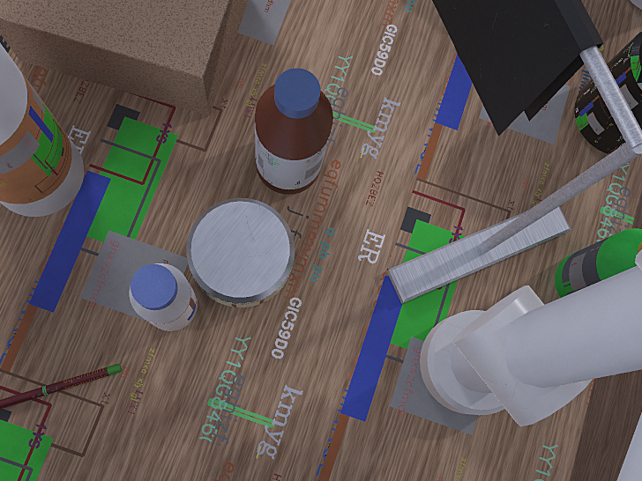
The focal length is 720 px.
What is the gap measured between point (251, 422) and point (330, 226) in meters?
0.173

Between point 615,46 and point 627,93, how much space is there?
132mm

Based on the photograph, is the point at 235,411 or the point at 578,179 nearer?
the point at 578,179

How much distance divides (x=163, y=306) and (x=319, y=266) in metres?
0.158

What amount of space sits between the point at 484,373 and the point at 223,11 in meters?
0.334

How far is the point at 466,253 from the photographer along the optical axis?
0.599 m

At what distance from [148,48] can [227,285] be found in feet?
0.627

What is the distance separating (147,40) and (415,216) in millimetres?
260

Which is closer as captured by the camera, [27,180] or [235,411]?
[27,180]

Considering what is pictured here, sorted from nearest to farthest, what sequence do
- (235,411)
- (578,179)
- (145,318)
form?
(578,179) < (145,318) < (235,411)

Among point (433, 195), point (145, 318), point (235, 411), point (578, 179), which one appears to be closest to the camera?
point (578, 179)

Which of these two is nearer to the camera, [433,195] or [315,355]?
[315,355]

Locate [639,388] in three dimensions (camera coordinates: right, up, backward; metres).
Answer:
(0.689, -0.321, -1.550)

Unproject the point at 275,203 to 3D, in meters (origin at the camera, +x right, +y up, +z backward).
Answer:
(-0.038, 0.031, -0.606)

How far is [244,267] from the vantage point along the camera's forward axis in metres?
0.557

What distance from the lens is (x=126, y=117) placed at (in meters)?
0.611

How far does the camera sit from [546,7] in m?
0.371

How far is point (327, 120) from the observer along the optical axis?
506mm

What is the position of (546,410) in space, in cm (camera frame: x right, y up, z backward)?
(13.7, -10.3, -43.6)

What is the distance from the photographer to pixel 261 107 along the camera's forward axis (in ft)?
1.651

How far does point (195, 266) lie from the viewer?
55.4 cm

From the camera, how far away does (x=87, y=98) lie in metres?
0.612

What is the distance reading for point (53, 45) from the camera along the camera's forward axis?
22.11 inches
